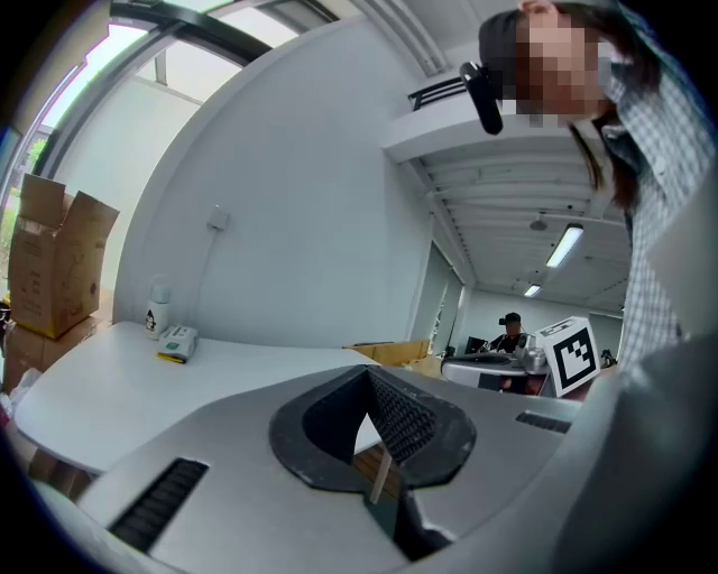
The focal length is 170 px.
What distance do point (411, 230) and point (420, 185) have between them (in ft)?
1.668

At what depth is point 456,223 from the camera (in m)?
2.429

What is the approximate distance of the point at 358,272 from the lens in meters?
1.233

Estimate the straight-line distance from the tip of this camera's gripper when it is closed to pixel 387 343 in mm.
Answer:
1594

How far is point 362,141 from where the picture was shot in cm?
106.9

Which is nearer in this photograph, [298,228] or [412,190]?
[298,228]

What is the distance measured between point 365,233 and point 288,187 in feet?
2.041

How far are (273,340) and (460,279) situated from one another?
462.8 cm

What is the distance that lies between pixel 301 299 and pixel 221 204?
0.628m

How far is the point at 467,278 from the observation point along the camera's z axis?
4194mm

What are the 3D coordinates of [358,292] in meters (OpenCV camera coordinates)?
(-0.013, 0.053, 1.259)

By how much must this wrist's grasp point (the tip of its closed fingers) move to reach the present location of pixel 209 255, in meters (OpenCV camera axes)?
(-0.662, -0.184, 0.476)

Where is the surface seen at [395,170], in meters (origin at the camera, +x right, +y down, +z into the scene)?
(0.331, -1.077, 1.402)

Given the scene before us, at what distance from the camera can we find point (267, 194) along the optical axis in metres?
0.718

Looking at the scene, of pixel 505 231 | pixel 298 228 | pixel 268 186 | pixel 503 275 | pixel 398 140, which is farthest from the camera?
pixel 503 275

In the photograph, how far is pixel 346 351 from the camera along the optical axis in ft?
3.170

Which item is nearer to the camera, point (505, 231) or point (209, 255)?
point (209, 255)

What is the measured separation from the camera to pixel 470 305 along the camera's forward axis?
4.542 m

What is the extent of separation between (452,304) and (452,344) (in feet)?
4.343

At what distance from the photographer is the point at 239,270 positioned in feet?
2.257

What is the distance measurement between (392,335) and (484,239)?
2390mm

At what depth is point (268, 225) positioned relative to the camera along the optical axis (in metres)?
0.754

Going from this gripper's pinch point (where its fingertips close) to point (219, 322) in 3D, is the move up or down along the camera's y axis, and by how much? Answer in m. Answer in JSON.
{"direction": "down", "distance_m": 0.119}

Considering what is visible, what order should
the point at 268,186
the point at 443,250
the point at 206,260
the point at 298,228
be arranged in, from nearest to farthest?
the point at 206,260 < the point at 268,186 < the point at 298,228 < the point at 443,250

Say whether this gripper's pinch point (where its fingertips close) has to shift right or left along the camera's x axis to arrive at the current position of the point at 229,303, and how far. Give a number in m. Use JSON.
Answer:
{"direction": "left", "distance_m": 0.613}

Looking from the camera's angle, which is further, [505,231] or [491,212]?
[505,231]

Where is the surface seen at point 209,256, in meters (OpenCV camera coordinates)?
(-0.654, -0.125, 0.586)
